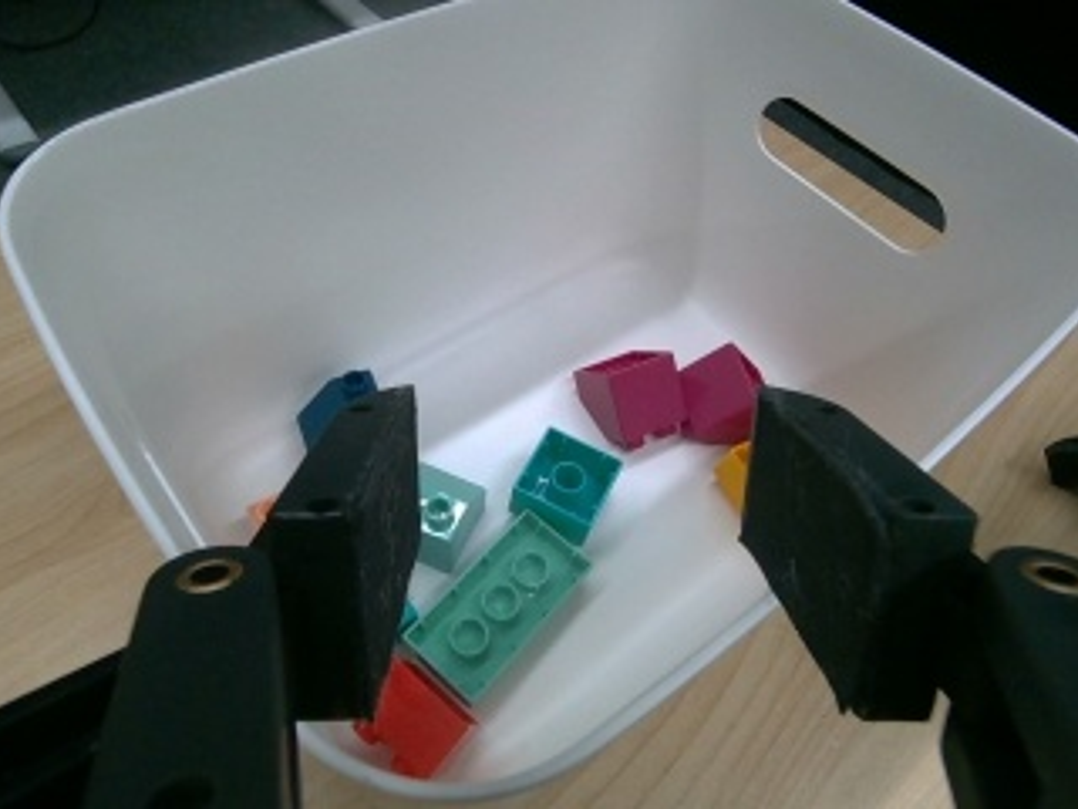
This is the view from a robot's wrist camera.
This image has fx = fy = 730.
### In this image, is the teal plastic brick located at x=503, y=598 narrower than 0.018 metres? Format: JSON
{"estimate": false}

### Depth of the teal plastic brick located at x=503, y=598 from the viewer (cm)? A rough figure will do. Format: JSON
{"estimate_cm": 25}

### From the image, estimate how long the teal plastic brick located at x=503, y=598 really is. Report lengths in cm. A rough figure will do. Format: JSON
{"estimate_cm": 6}

